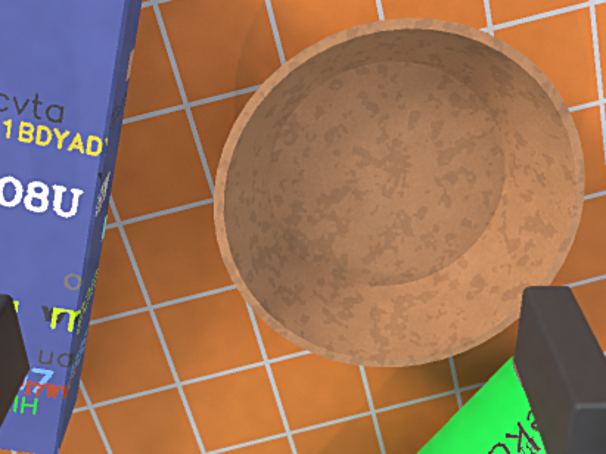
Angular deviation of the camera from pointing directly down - 24 degrees
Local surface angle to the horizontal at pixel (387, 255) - 0 degrees
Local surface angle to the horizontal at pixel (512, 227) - 59 degrees
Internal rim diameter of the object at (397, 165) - 0.079 m
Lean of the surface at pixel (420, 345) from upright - 27 degrees
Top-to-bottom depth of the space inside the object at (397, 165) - 0.018 m
